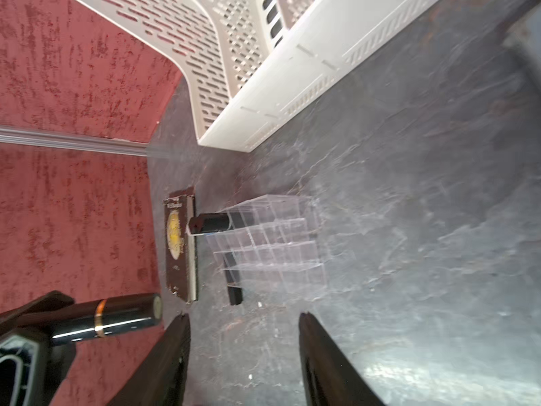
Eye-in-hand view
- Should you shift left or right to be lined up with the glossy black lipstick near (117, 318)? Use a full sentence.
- The glossy black lipstick near (117, 318) is positioned to the gripper's left.
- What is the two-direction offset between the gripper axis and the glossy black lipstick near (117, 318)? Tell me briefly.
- Go 7.1 cm to the left and 2.7 cm down.
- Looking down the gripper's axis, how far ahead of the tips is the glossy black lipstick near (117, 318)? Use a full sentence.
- The along-axis distance from the fingertips to the glossy black lipstick near (117, 318) works out to 2.4 cm.
